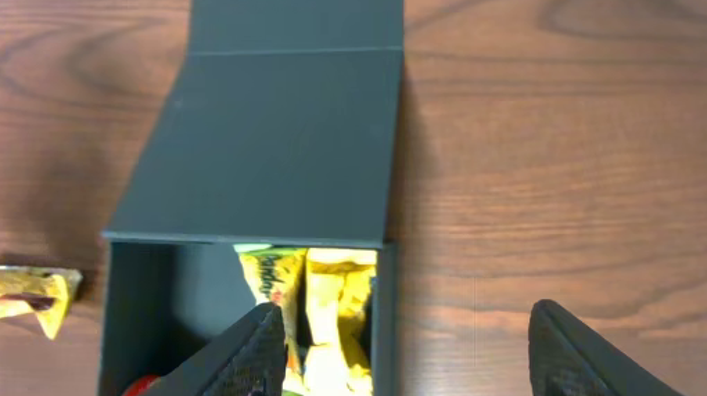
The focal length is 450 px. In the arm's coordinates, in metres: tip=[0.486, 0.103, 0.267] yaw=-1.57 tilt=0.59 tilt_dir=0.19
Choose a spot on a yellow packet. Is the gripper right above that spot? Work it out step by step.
Yellow packet: pixel (21, 290)
Spot straight below the gripper: (444, 264)
Error right in the picture ≈ -0.364 m
Error up in the picture ≈ -0.028 m
Picture right, in the arm's axes = (cos(yaw), sin(yaw)) = (cos(-1.57), sin(-1.57)) = (0.001, -1.000)
Picture up, in the arm's axes = (-sin(yaw), cos(yaw)) = (1.000, 0.001)
Move = error right · picture right + error up · picture up = -0.364 · (0.001, -1.000) + (-0.028) · (1.000, 0.001) = (-0.028, 0.364) m
Goal = tip + move = (0.486, 0.103) + (-0.028, 0.364) = (0.458, 0.467) m
Distance to move = √((-0.028)² + 0.364²) = 0.365 m
Lined up (within 0.02 m)? 0.365 ≥ 0.02, so no
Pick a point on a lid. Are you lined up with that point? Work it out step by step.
Lid: pixel (264, 166)
Spot straight below the gripper: (444, 264)
Error right in the picture ≈ -0.133 m
Error up in the picture ≈ 0.073 m
Picture right, in the arm's axes = (cos(yaw), sin(yaw)) = (cos(-1.57), sin(-1.57)) = (0.001, -1.000)
Picture up, in the arm's axes = (-sin(yaw), cos(yaw)) = (1.000, 0.001)
Move = error right · picture right + error up · picture up = -0.133 · (0.001, -1.000) + 0.073 · (1.000, 0.001) = (0.073, 0.133) m
Goal = tip + move = (0.486, 0.103) + (0.073, 0.133) = (0.559, 0.236) m
Distance to move = √(0.073² + 0.133²) = 0.152 m
Lined up (within 0.02 m)? 0.152 ≥ 0.02, so no
